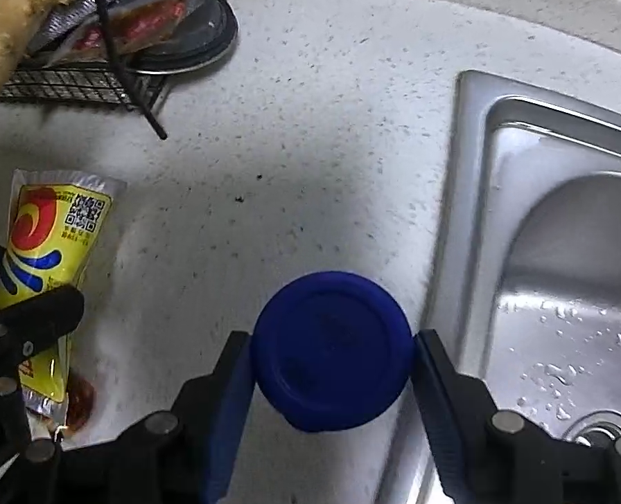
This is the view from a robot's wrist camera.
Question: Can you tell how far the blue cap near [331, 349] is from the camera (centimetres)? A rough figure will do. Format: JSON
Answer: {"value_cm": 10}

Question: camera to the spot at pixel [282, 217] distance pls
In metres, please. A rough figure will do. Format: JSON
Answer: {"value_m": 0.18}

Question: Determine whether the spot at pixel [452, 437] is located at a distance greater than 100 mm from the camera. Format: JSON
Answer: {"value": false}

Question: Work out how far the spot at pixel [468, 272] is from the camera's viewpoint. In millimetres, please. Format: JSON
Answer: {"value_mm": 165}

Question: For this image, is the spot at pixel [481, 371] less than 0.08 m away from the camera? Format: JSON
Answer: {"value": false}

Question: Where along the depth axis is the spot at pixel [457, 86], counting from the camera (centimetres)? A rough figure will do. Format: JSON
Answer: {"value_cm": 20}

